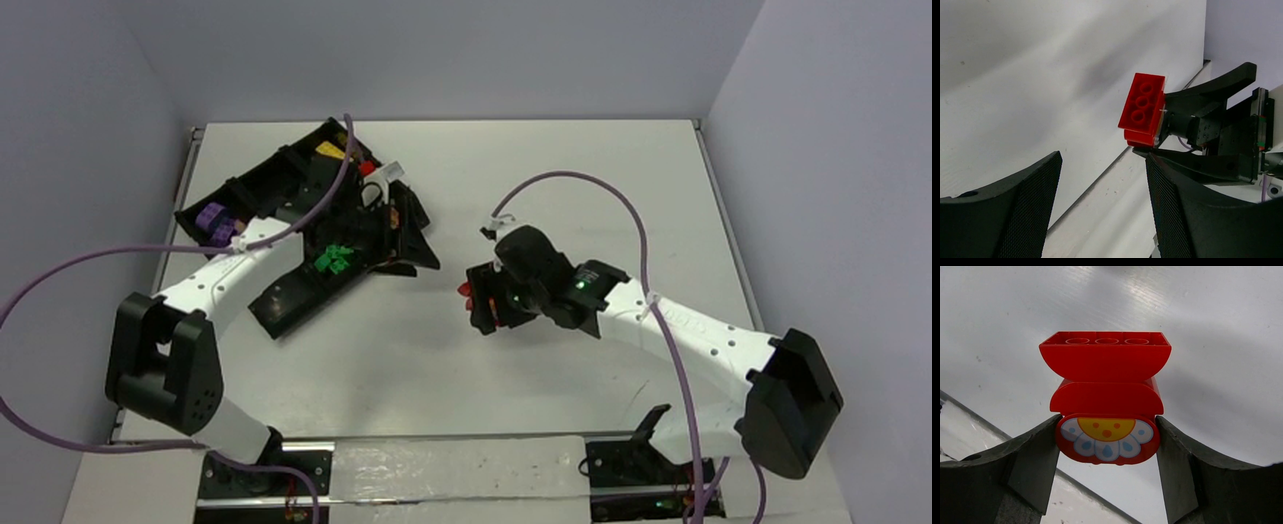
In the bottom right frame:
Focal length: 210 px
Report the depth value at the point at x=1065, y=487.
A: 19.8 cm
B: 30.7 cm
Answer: B
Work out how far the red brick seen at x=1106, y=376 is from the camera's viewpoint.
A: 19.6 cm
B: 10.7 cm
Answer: B
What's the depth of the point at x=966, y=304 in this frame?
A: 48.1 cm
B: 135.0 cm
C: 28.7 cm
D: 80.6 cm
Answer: C
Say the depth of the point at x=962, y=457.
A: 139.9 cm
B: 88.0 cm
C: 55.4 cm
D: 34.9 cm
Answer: D
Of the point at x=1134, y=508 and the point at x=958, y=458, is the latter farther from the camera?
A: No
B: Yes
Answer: B
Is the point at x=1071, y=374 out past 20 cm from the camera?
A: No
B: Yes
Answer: A
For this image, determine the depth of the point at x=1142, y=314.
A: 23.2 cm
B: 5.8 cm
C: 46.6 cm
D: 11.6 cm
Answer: A
